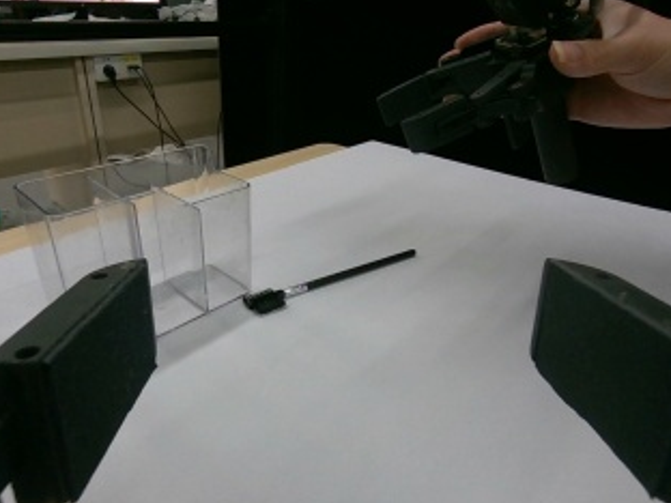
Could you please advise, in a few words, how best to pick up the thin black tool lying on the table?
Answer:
Grip it gently around its slim handle.
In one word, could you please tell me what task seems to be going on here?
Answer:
Tidying
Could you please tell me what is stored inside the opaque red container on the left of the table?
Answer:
The container is actually clear, and looks empty.
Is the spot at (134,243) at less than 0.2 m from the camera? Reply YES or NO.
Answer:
NO
